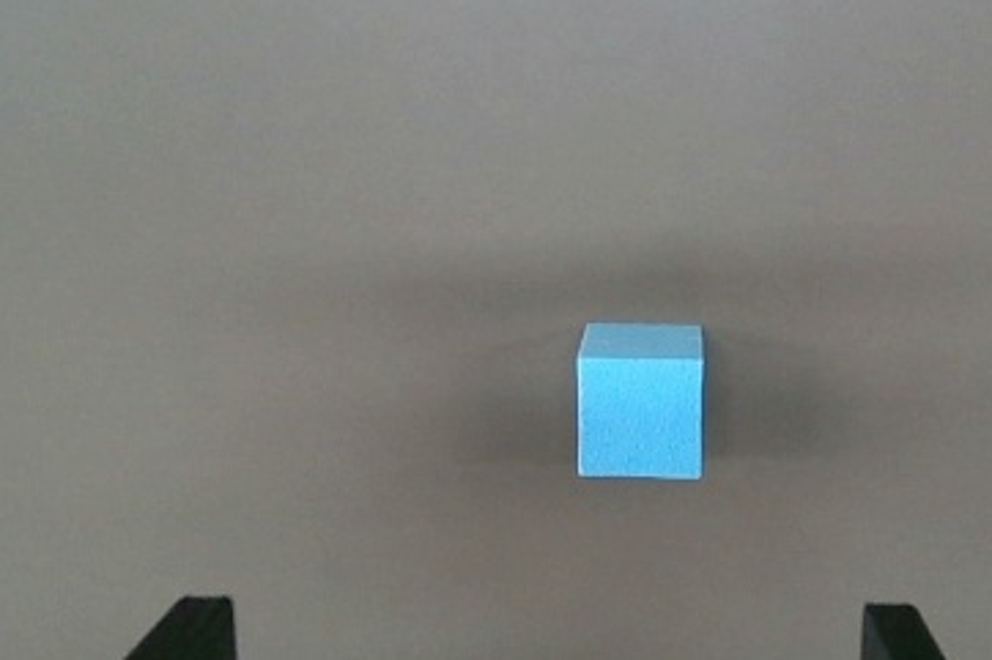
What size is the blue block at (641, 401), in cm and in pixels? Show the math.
Real span: about 7.5 cm
Endpoints: (641, 324), (641, 475)
Span in pixels = 475 - 324 = 151 px
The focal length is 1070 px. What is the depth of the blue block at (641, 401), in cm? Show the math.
Distance = focal length * real span / span in pixels = 1070 * 7.5 / 151 = 53.1 cm
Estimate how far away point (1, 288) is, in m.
0.570
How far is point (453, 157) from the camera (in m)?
0.548
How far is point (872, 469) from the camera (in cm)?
57.3
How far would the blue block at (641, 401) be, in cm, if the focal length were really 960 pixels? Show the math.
Distance = focal length * real span / span in pixels = 960 * 7.5 / 151 = 47.7 cm
